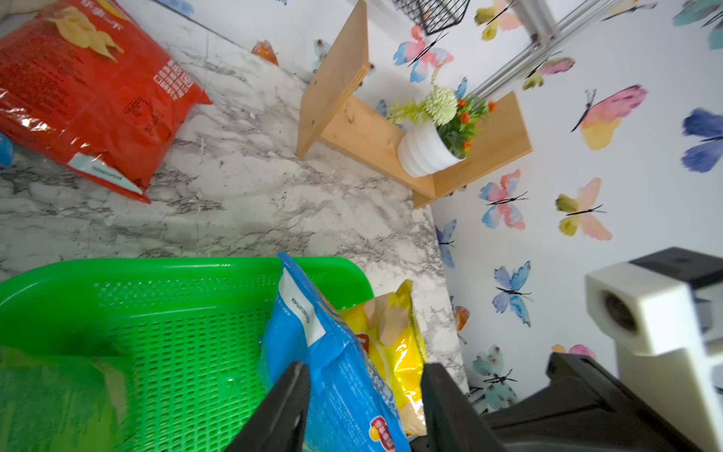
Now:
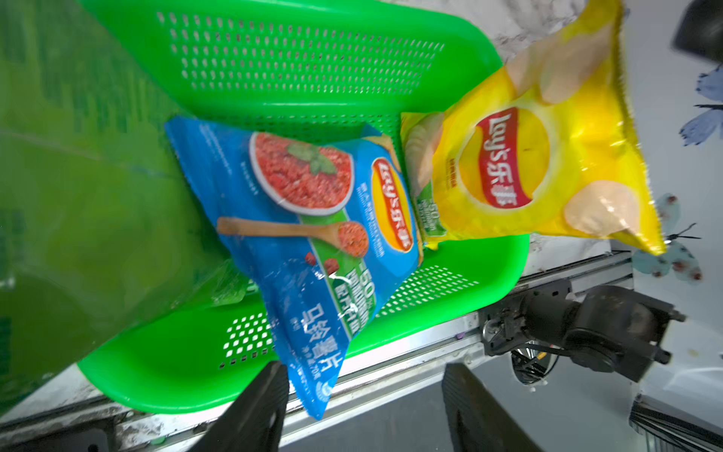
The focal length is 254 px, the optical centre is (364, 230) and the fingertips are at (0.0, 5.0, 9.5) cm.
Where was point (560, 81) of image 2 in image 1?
[387, 332]
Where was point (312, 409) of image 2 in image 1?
out of view
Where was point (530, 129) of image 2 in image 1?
[375, 356]
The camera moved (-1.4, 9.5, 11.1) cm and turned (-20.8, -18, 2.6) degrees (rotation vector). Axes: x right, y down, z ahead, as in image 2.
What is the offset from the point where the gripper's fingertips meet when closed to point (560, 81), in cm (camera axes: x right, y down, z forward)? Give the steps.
In image 1: (387, 332)
Lens distortion: small, but non-square pixels can throw off triangulation
Estimated depth: about 17.4 cm
Right of the camera: about 13.4 cm
Down from the camera: about -9.6 cm
From the fingertips = (right, down, depth) - fingertips = (13.4, -9.6, 17.4) - (0.0, 5.0, 9.5) = (13.4, -14.6, 7.9) cm
Is that point where the fingertips would close? no
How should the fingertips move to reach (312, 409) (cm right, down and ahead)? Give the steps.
In image 1: out of view, so can't triangulate
Estimated depth: about 12.5 cm
Right of the camera: about -2.6 cm
Down from the camera: about 8.3 cm
From the fingertips = (right, down, depth) - fingertips = (-2.6, 8.3, 12.5) - (0.0, 5.0, 9.5) = (-2.6, 3.3, 3.0) cm
Is that point where the fingertips would close? no
